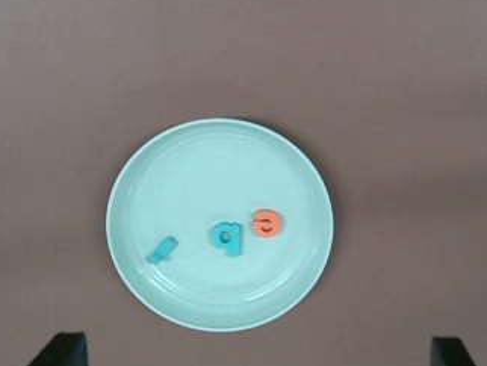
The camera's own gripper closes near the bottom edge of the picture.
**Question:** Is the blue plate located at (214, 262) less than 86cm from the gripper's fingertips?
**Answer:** Yep

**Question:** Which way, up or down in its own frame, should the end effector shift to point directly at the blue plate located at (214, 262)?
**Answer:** Down

